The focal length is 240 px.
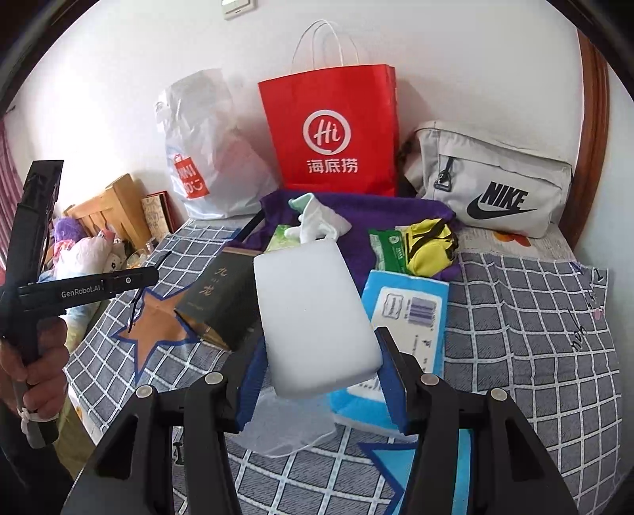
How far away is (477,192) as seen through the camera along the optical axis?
0.34m

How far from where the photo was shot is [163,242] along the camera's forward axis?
1.609 feet

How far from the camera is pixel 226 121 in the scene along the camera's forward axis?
1.222 feet

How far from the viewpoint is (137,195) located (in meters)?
0.76

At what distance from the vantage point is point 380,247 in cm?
35.9

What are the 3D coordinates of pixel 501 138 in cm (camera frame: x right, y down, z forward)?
(31.6, -23.2, 29.7)

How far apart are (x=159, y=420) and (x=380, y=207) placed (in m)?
0.44

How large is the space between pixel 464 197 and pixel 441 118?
19.4 cm

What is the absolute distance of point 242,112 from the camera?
0.48 metres

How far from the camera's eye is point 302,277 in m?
0.13

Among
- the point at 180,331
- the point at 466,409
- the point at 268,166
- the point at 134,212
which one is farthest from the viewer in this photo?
the point at 134,212

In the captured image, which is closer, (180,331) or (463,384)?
(463,384)

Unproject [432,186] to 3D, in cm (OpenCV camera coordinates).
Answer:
(19.7, -14.8, 38.5)

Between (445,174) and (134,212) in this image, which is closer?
(445,174)

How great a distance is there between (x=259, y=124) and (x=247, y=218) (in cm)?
23.9

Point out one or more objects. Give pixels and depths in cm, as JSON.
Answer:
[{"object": "dark green box", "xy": [222, 301], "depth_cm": 25.9}, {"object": "blue tissue pack", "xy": [408, 313], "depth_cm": 21.8}, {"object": "white foam sponge", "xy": [309, 301], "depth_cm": 12.0}]

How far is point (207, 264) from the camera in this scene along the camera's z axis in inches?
16.19

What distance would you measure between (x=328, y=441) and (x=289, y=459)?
42 millimetres
